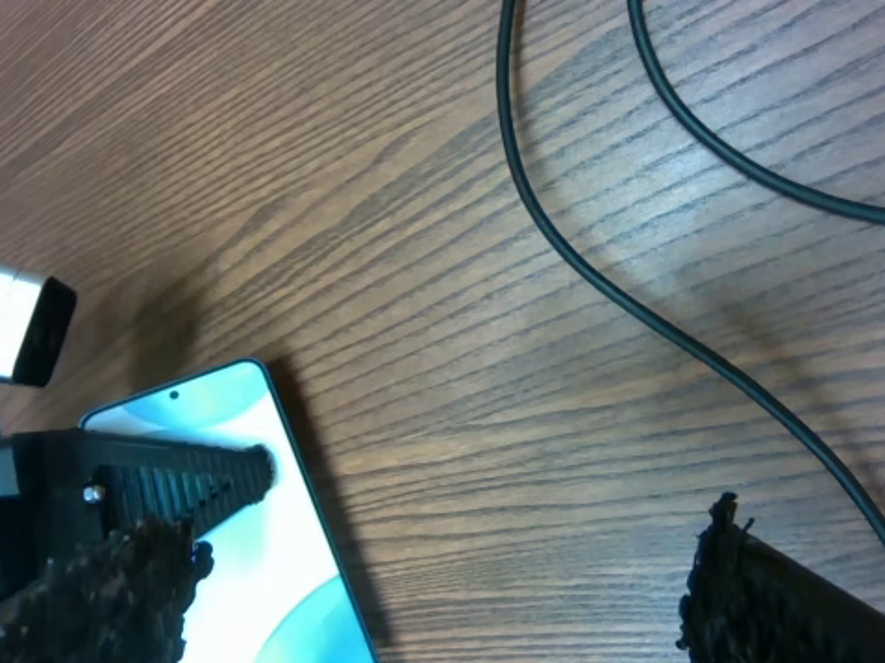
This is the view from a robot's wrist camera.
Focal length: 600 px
I need to line up with the phone. How far sideways?
1: 3.0 in right 2: 3.0 in left
2
What is the distance between the camera and the phone?
1: 10.0 in 2: 4.8 in
1
To point my fingers straight at the phone, up or down in my image?
1: up 2: down
2
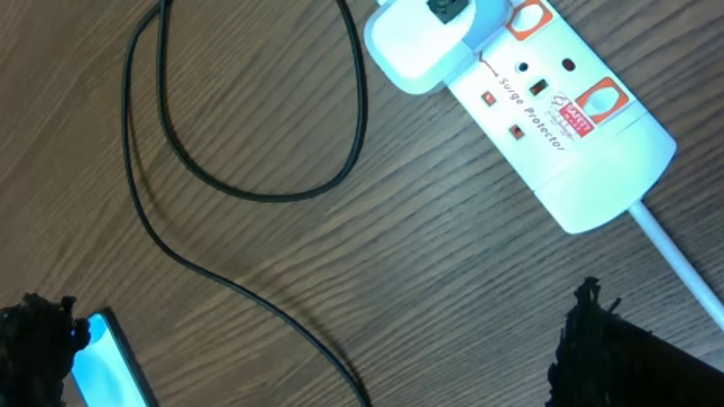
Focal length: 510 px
I need to line up with the phone. How far sideways?
1: 7.2 in right 2: 7.2 in left
2
What is the distance between the camera and the phone?
1: 17.0 in 2: 36.3 in 3: 24.8 in
1
To point my fingers straight at the phone, up or down in my image?
1: down 2: up
1
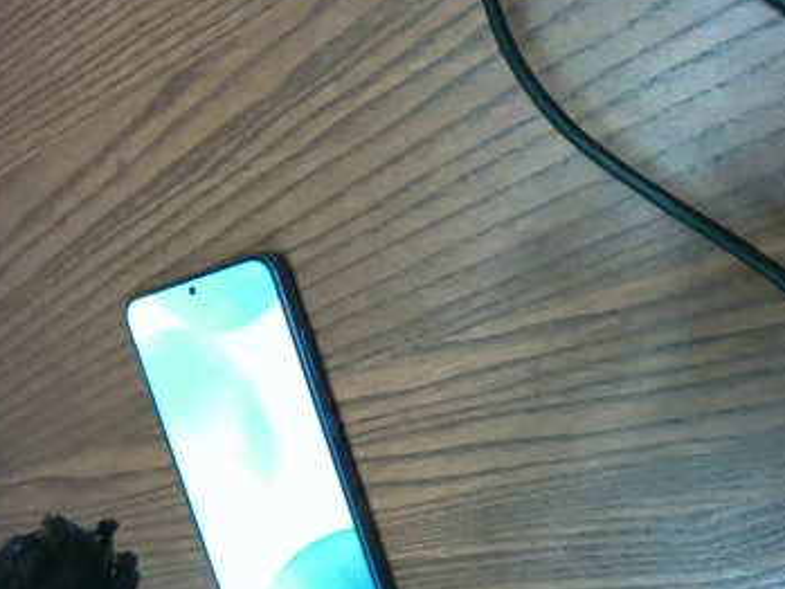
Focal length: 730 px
I need to line up with the phone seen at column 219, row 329. How far sideways?
1: 3.6 in right 2: 3.6 in left
2
What is the distance between the camera and the phone?
1: 94.5 in 2: 21.5 in 3: 45.1 in 4: 10.3 in
4
